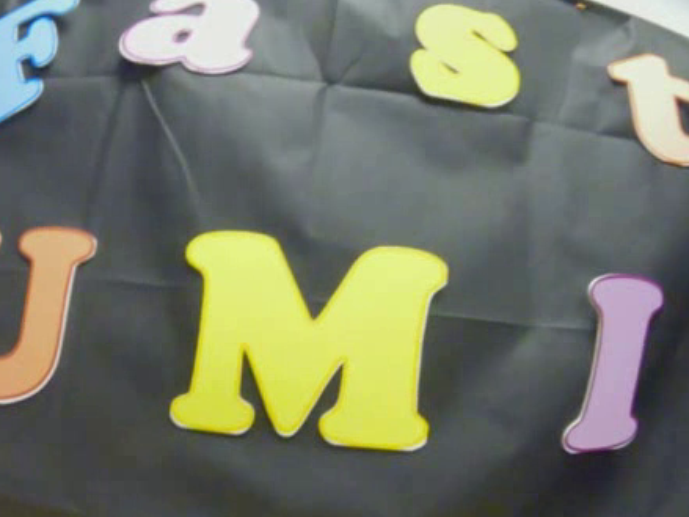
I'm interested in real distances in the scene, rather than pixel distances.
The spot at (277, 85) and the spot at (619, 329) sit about 27.2 in from each other.
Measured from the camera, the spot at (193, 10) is 30.7 in away.
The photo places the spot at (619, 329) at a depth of 28.7 in.
